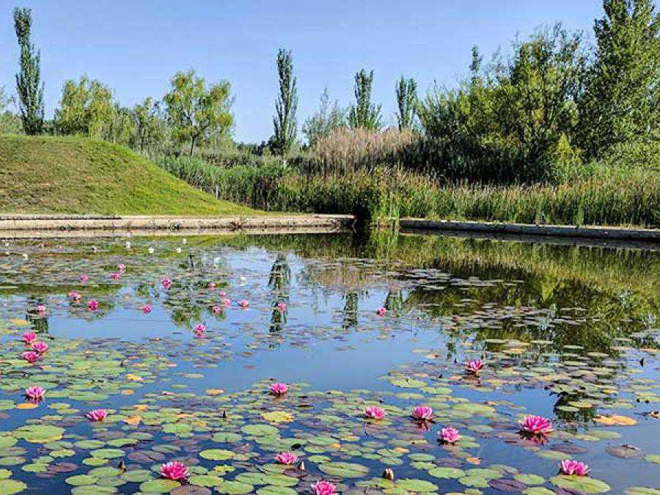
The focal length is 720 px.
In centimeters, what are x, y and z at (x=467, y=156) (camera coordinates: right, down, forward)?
(498, -331, 2647)

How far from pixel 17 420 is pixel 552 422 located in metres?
2.64

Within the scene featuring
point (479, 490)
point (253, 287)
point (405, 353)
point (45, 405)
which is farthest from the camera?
point (253, 287)

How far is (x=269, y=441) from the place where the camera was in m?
3.21

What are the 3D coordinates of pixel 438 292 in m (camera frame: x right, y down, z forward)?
(1.19, 0.50, 8.01)

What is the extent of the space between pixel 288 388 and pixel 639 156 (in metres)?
25.7

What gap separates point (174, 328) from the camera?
5.67 meters

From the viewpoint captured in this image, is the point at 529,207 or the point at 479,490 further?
the point at 529,207

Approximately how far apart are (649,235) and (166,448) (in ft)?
46.4

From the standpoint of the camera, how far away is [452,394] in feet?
13.5

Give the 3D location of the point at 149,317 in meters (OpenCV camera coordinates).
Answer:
(-1.56, 0.60, 6.13)

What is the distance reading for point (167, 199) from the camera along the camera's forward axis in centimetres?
2203

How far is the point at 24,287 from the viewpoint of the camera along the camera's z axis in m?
7.46

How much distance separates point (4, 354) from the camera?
15.2 feet

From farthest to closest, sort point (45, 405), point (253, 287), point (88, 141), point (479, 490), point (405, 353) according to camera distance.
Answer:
point (88, 141), point (253, 287), point (405, 353), point (45, 405), point (479, 490)

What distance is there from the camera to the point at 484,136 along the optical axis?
28.0 m

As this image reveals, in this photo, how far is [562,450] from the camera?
331 centimetres

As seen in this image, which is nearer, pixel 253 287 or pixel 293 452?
pixel 293 452

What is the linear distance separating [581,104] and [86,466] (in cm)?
2688

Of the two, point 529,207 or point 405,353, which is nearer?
point 405,353

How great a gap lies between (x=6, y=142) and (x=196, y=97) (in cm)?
1623

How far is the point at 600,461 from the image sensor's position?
126 inches

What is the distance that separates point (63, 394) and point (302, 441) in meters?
1.42
